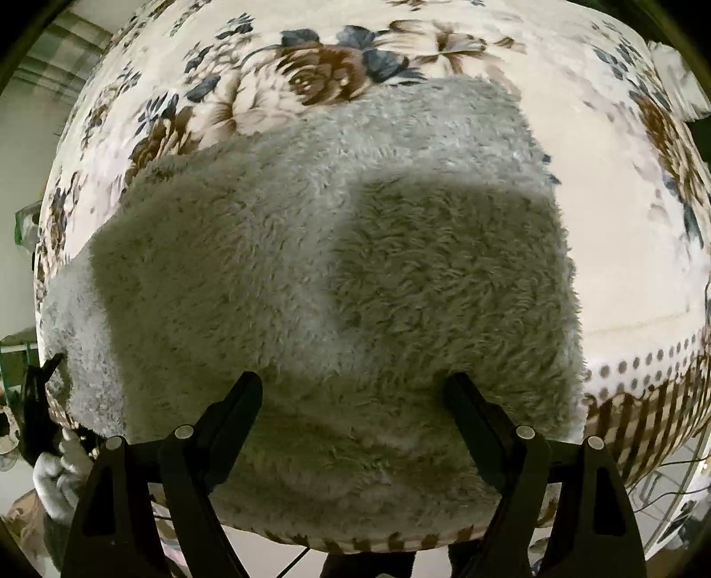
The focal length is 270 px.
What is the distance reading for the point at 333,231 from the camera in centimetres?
13.0

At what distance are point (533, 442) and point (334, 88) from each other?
0.26 meters

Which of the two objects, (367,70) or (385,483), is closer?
(385,483)

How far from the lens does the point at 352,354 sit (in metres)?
0.12

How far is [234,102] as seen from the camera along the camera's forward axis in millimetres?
194

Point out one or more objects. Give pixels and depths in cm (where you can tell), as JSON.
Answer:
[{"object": "floral blanket", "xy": [613, 231]}, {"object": "cable", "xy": [293, 563]}, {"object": "fluffy grey towel", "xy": [333, 245], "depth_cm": 12.9}]

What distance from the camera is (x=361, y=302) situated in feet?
0.41

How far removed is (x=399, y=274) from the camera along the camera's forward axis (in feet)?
0.40

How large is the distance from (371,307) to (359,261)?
0.072ft

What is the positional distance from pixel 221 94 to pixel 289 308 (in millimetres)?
247

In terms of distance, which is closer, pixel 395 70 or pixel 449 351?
pixel 449 351

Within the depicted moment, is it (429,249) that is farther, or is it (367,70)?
(367,70)

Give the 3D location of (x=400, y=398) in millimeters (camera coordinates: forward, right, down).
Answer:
(118, 21, 46)

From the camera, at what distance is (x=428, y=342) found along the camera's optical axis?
117 mm

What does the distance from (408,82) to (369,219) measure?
0.14 meters

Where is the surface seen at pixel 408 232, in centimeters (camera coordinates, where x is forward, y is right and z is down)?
(12.1, 2.4, -3.0)

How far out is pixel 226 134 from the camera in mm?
194

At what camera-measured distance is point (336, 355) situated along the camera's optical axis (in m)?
0.12
